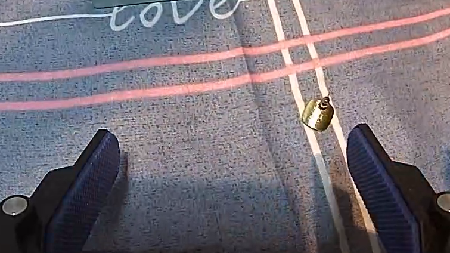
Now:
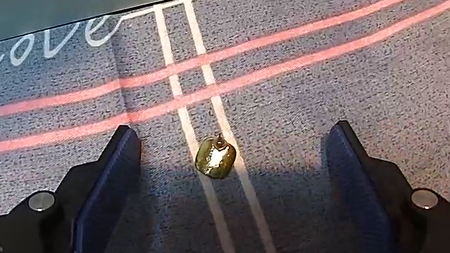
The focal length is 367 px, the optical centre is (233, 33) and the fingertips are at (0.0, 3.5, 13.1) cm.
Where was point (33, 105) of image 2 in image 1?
[165, 61]
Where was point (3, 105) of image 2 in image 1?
[136, 59]
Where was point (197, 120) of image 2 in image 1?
[303, 85]
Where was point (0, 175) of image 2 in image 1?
[133, 119]
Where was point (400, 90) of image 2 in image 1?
[448, 79]
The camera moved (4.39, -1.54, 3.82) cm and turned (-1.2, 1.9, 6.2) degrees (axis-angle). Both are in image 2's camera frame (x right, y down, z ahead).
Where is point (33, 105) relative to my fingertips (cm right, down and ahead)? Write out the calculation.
In image 1: (165, 61)
Lens distortion: too large to triangulate
Estimated depth ≈ 12.8 cm
Right of the camera ≈ -8.0 cm
Down from the camera ≈ 2.8 cm
Offset = (right, down, depth) − fingertips = (-8.0, 2.8, 12.8) − (0.0, 3.5, 13.1) = (-8.0, -0.7, -0.3) cm
If I closed now, would that point be between the fingertips? no
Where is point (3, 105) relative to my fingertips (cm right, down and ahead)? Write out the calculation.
In image 1: (136, 59)
Lens distortion: too large to triangulate
Estimated depth ≈ 12.6 cm
Right of the camera ≈ -9.3 cm
Down from the camera ≈ 2.9 cm
Offset = (right, down, depth) − fingertips = (-9.3, 2.9, 12.6) − (0.0, 3.5, 13.1) = (-9.3, -0.6, -0.5) cm
If I closed now, would that point be between the fingertips? no
